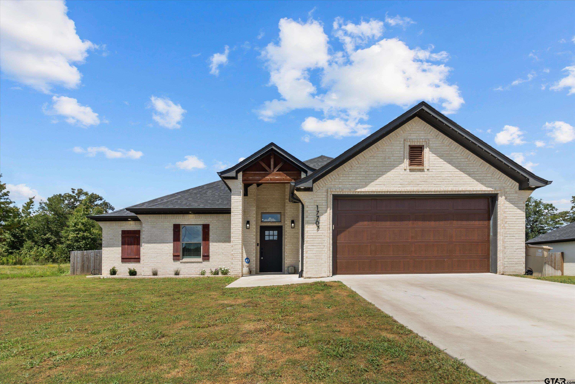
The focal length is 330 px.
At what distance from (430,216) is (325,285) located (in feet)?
17.5

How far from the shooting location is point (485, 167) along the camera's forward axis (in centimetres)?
1258

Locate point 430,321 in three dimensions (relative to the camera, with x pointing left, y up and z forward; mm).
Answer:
(-2671, -2414, 6141)

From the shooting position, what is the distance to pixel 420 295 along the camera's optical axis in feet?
28.2

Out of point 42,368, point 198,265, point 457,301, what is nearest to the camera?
point 42,368

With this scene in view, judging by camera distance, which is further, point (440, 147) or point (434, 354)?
point (440, 147)

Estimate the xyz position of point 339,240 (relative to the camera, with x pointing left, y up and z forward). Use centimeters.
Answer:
(-197, -181, 1245)

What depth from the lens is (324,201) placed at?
483 inches

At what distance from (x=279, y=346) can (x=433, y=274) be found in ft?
30.2

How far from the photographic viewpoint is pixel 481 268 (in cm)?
1264

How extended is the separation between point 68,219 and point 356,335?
162ft

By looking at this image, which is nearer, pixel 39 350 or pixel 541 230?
pixel 39 350

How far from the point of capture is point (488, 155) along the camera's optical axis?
40.5ft

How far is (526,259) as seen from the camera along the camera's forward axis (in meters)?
13.1

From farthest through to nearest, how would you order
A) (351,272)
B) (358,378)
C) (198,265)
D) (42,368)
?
(198,265) > (351,272) > (42,368) > (358,378)

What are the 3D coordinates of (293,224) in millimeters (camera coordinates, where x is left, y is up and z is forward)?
(-287, -1554, 15688)

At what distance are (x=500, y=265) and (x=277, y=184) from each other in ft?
32.3

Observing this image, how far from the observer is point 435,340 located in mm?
5109

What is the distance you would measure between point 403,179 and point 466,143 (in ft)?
9.08

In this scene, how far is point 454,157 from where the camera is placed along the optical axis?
12602mm

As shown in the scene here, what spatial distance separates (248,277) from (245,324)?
7900 millimetres

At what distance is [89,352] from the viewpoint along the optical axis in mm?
5270

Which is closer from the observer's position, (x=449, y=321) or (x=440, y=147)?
(x=449, y=321)
